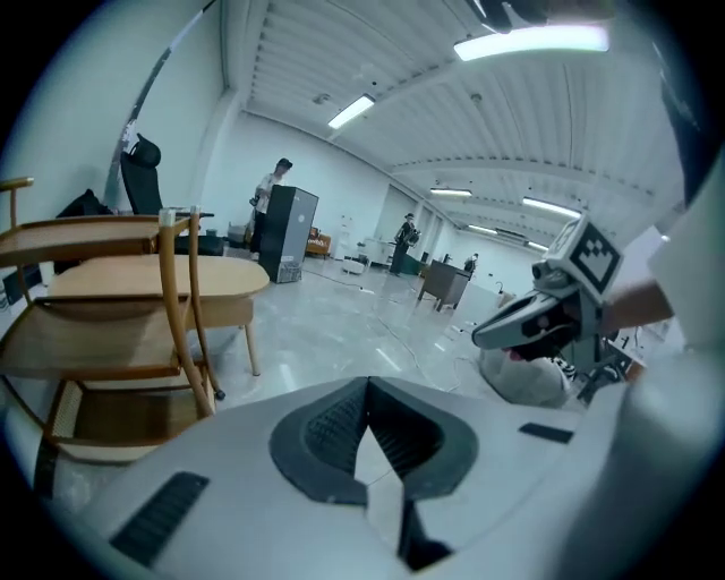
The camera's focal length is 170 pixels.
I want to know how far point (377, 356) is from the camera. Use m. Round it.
1.2

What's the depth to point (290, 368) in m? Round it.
0.8

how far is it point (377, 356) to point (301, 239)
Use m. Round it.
1.5

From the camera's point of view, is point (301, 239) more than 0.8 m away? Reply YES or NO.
YES.

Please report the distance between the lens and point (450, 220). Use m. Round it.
6.3

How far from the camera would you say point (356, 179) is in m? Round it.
4.0

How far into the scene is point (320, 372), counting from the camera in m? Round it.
0.9

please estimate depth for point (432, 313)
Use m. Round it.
2.5

